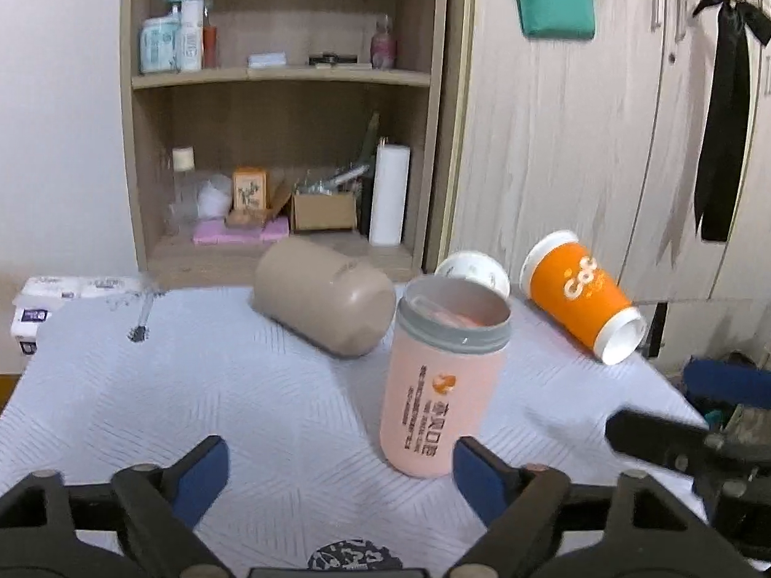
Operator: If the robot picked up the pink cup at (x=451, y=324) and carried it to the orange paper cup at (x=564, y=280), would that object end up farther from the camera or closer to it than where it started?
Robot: farther
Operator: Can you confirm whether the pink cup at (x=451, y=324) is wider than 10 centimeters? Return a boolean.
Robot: false
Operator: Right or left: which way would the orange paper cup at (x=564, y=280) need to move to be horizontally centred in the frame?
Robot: left
